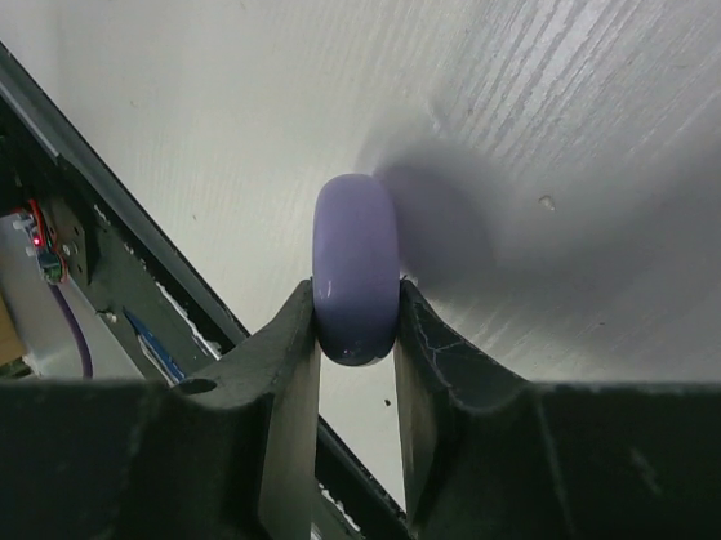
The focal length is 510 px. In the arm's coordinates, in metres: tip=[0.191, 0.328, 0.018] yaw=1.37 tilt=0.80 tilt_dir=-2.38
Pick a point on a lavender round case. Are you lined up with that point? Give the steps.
Lavender round case: pixel (356, 268)
Where the gripper would land if lowered vertically: (384, 273)
Error right in the picture ≈ 0.020 m, ignoring height (the point only appears left of the landing spot because of the viewpoint)
Error up in the picture ≈ 0.024 m
Picture right, in the arm's axes = (cos(yaw), sin(yaw)) = (cos(1.37), sin(1.37)) = (0.199, 0.980)
Picture up, in the arm's axes = (-sin(yaw), cos(yaw)) = (-0.980, 0.199)
Move = error right × picture right + error up × picture up = 0.020 × (0.199, 0.980) + 0.024 × (-0.980, 0.199) = (-0.020, 0.024) m
New position = tip + move = (0.191, 0.328) + (-0.020, 0.024) = (0.171, 0.352) m
Length of the move = √((-0.020)² + 0.024²) = 0.031 m
Lined up (within 0.02 m)? 0.031 ≥ 0.02, so no
